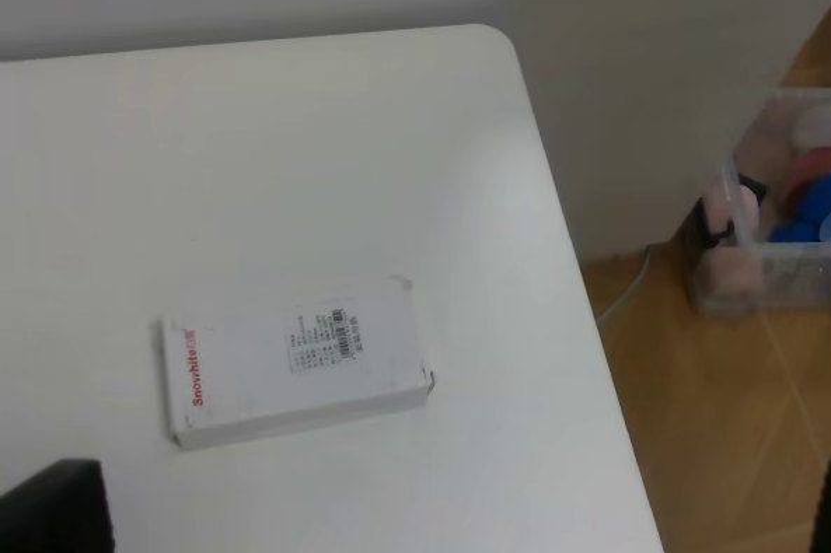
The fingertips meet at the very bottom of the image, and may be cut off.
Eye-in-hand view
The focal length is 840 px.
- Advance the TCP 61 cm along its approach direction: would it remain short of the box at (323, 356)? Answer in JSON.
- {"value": false}
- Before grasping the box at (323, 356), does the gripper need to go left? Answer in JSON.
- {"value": true}
